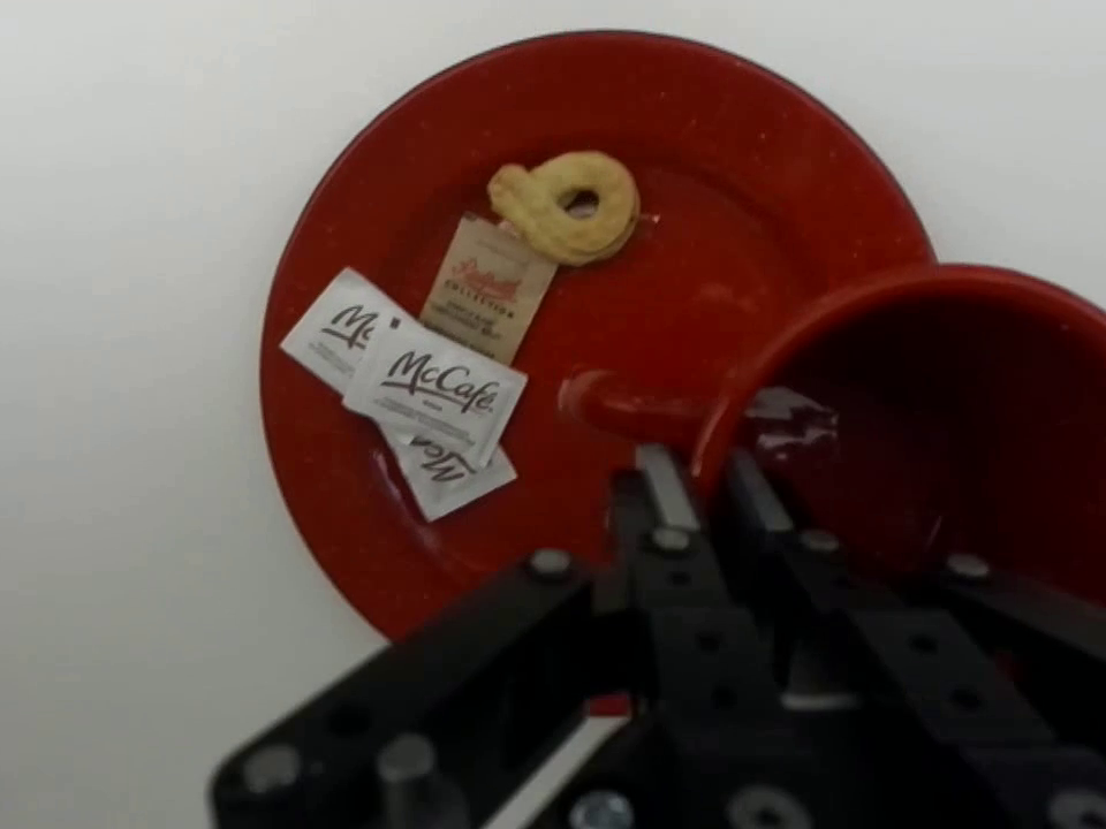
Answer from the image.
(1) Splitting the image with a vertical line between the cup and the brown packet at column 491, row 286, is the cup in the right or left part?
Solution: Right
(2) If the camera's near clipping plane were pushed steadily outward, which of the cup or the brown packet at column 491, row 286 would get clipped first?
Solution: The cup
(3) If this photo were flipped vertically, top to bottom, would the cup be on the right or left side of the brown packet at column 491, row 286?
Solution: Right
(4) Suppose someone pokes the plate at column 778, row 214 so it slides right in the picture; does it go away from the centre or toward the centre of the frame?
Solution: Away from the centre
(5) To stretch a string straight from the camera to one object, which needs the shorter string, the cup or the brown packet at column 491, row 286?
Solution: The cup
